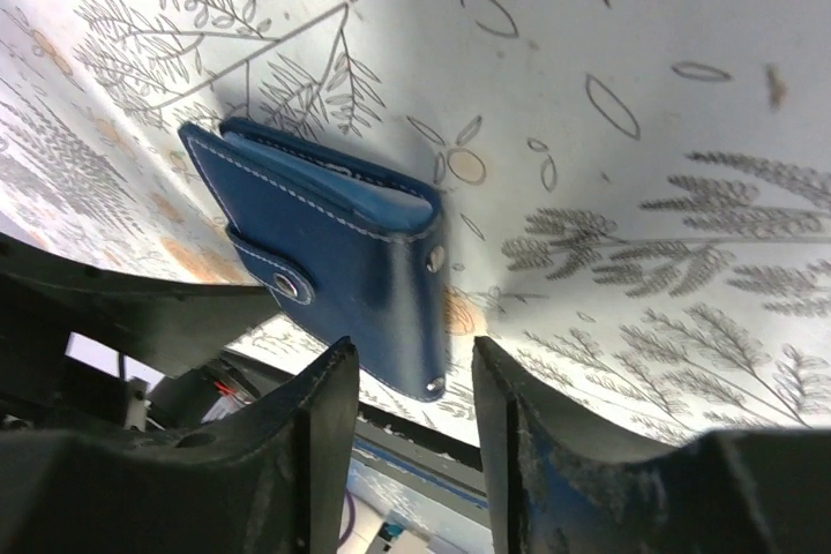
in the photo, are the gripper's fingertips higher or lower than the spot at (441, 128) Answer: Lower
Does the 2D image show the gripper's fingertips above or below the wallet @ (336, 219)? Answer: Below
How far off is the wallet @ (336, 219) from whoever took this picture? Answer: Approximately 119 millimeters
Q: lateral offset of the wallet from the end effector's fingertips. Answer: 19 millimeters left
